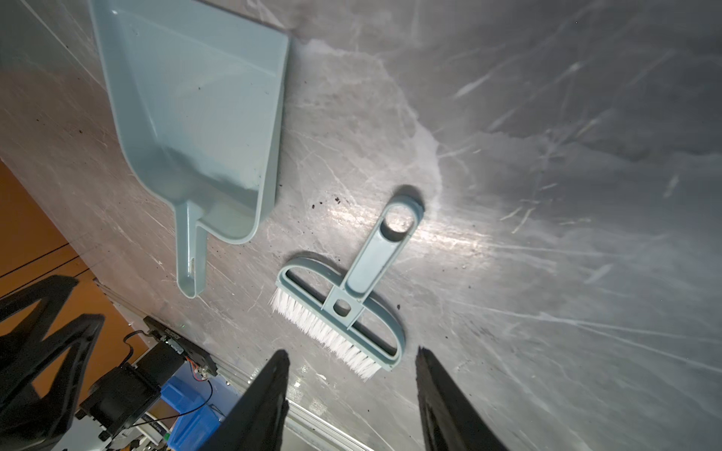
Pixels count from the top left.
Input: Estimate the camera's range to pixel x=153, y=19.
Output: About 138 millimetres
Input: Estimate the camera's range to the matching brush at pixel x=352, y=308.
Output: About 181 millimetres
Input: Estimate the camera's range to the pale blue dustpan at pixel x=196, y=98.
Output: About 153 millimetres
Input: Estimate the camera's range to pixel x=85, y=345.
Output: About 160 millimetres
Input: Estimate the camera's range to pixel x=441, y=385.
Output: About 73 millimetres
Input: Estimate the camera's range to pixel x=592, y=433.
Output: About 143 millimetres
